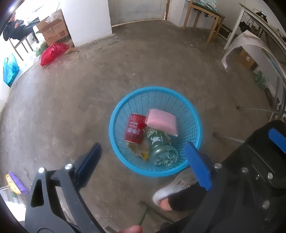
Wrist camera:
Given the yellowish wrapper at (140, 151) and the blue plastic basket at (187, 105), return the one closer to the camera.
blue plastic basket
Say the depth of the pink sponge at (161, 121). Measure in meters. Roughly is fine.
0.32
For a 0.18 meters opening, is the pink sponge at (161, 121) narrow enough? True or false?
True
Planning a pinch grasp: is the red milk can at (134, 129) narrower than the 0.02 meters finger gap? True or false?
False
